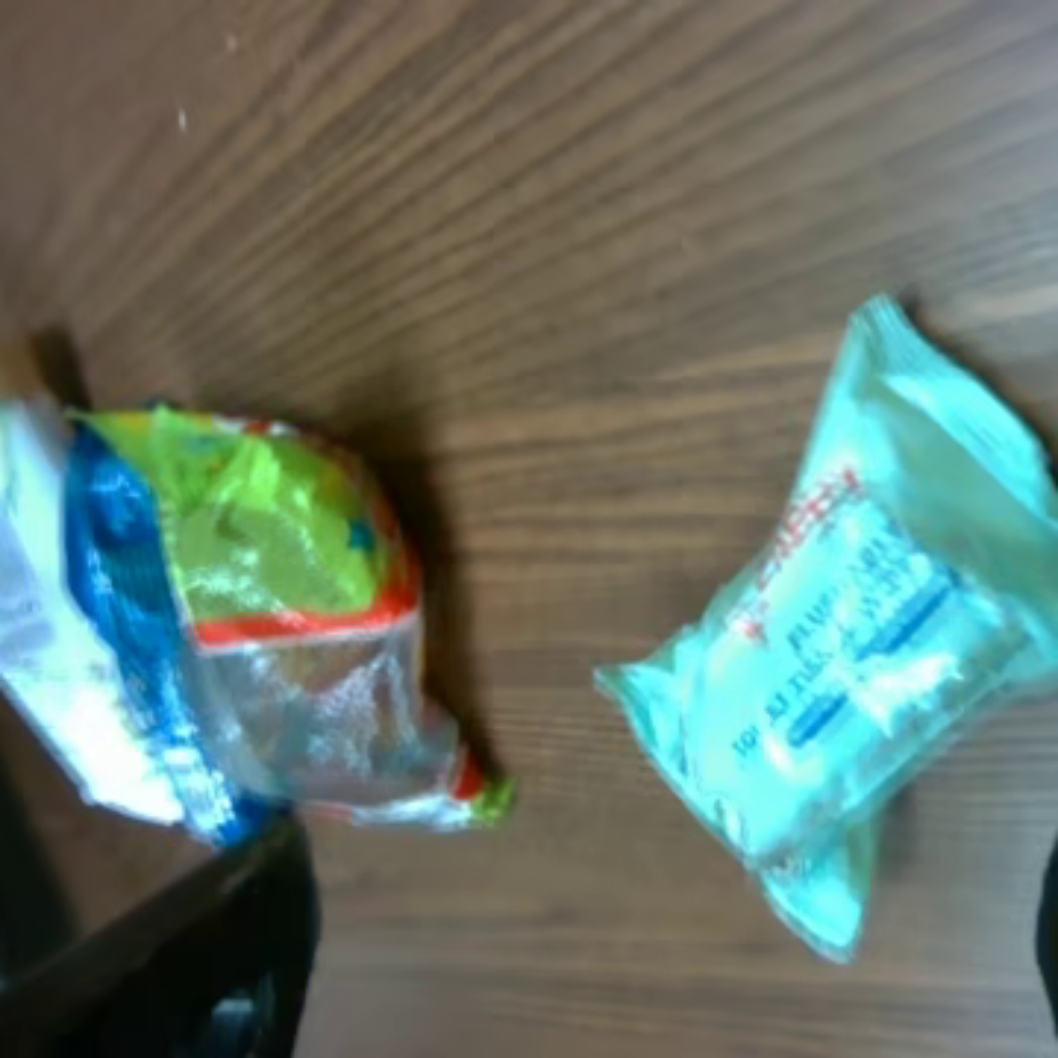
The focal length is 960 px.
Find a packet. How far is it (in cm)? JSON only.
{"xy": [933, 592], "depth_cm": 17.4}
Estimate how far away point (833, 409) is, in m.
0.187
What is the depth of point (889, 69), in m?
0.190
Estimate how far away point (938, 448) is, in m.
0.183
